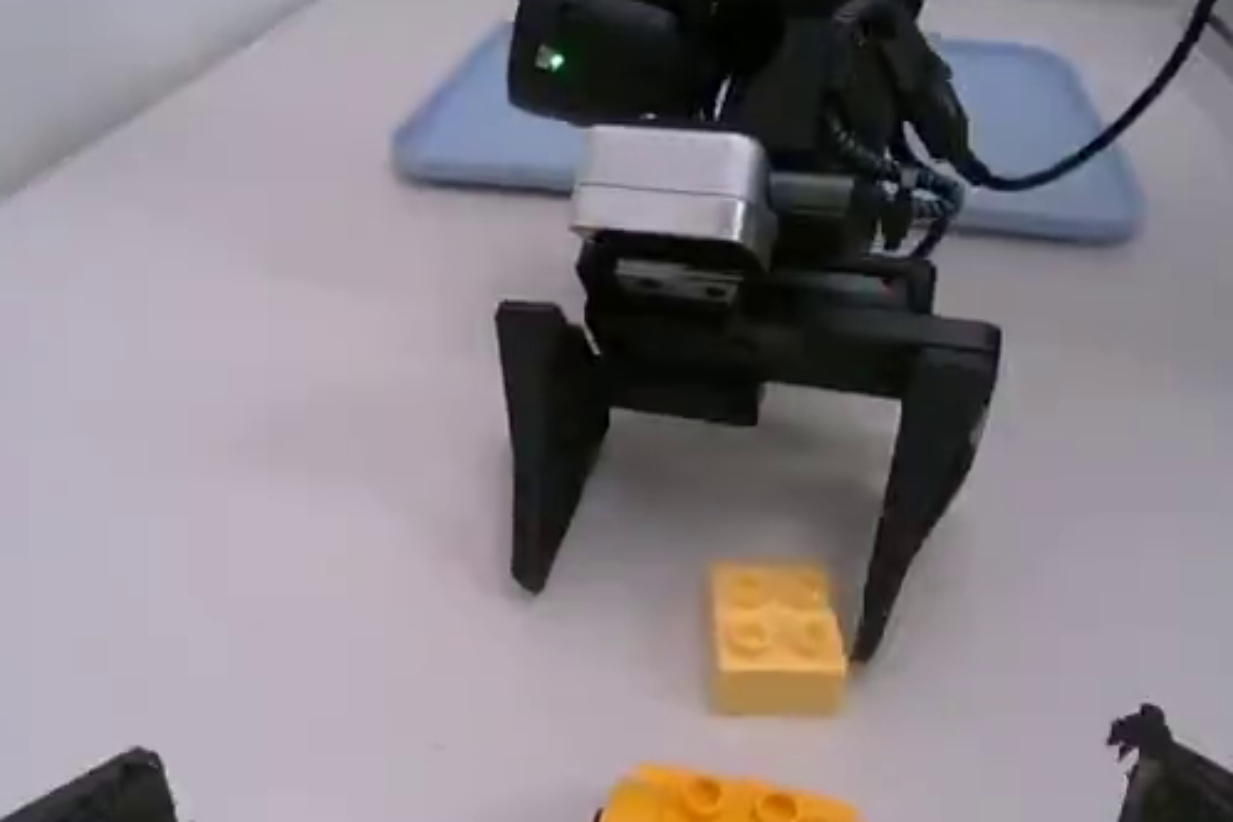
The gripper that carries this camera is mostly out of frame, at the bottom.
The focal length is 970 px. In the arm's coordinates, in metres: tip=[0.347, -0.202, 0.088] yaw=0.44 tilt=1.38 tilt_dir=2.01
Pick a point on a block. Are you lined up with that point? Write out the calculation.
Block: at (781, 662)
Spot straight below the gripper: below the image
Gap right in the image ≈ 0.029 m
Gap up in the image ≈ 0.107 m
Image right, in the arm's axes = (cos(yaw), sin(yaw)) = (cos(0.44), sin(0.44)) = (0.905, 0.426)
Image up, in the arm's axes = (-sin(yaw), cos(yaw)) = (-0.426, 0.905)
Move = gap right × image right + gap up × image up = 0.029 × (0.905, 0.426) + 0.107 × (-0.426, 0.905) = (-0.019, 0.109) m
New position = tip + move = (0.347, -0.202) + (-0.019, 0.109) = (0.328, -0.093) m
Length of the move = √((-0.019)² + 0.109²) = 0.111 m
Lined up (within 0.02 m)? 0.111 ≥ 0.02, so no
